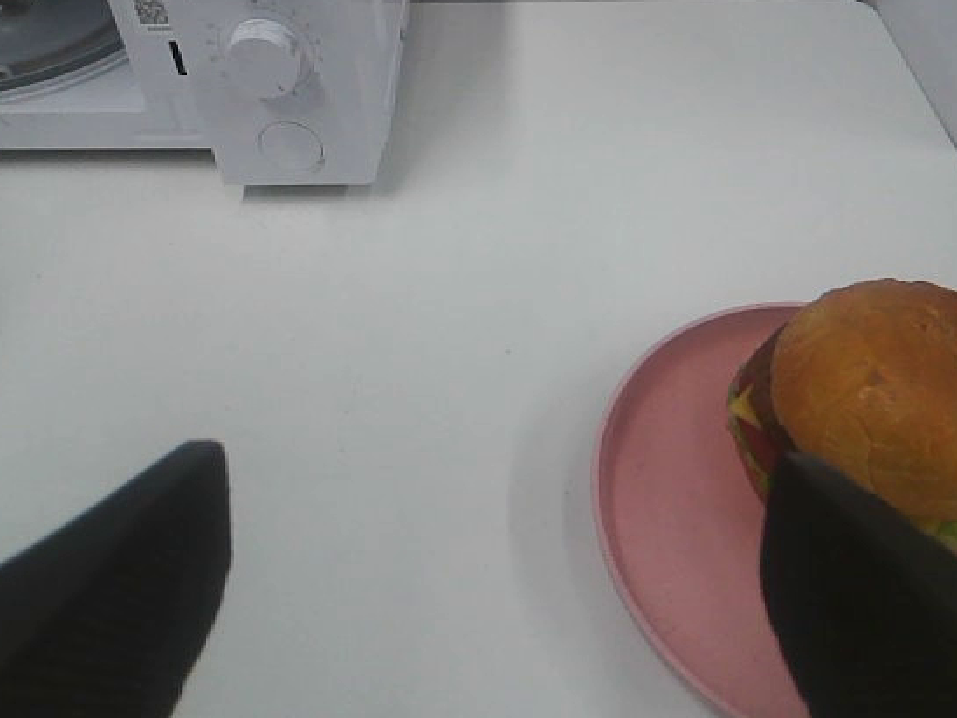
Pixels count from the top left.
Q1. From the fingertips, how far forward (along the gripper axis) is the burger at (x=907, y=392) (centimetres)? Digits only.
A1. 15.9

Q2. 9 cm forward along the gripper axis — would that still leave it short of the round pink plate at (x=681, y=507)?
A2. yes

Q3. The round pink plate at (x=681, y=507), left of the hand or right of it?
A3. right

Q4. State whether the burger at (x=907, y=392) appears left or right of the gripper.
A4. right

